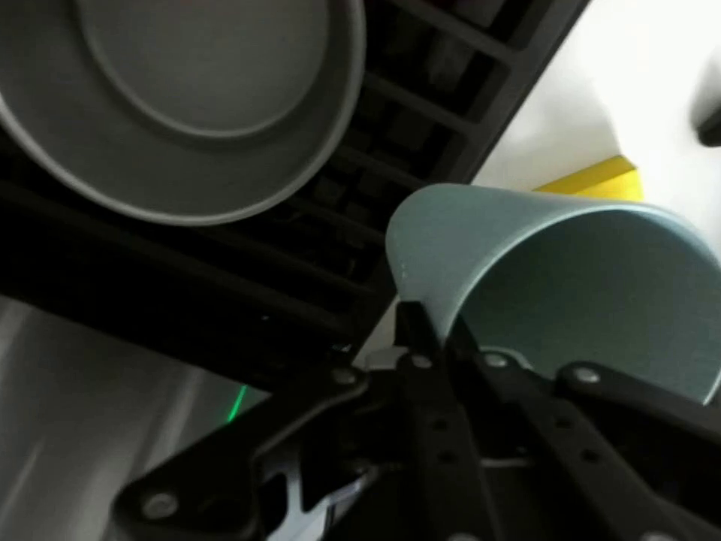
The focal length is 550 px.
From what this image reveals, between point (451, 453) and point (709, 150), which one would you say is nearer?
point (451, 453)

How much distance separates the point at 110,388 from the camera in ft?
1.212

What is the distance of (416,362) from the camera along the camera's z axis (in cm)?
12.8

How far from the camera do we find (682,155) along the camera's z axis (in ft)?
1.389

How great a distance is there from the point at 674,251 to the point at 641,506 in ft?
0.390

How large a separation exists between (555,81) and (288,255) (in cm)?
23.6

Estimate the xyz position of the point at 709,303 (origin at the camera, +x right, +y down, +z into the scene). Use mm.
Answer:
(102, 10, 169)

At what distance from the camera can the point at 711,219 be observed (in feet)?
1.479

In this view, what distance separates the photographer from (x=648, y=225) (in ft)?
0.582

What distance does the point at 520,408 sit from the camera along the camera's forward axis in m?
0.104

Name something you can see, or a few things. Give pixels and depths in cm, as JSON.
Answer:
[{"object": "pot", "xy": [204, 68], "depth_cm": 35.6}, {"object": "cup", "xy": [602, 294], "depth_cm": 20.3}]

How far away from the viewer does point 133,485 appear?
0.087 m

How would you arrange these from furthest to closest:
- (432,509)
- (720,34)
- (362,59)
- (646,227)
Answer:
(720,34)
(362,59)
(646,227)
(432,509)

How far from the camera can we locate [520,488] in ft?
0.299

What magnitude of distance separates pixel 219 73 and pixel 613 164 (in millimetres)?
290

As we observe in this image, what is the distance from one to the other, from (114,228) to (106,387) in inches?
5.28

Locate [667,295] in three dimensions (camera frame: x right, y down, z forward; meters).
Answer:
(0.097, 0.008, 0.181)

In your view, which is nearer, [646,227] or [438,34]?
[646,227]
